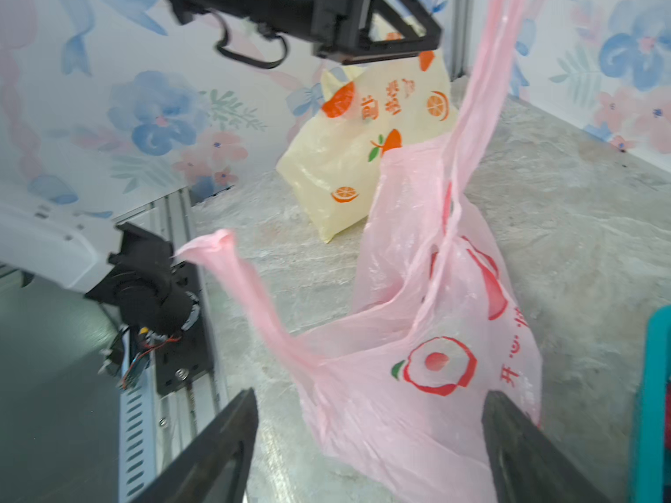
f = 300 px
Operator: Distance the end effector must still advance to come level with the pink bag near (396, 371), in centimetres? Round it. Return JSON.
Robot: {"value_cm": 10}
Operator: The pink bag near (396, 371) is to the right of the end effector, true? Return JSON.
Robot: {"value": true}
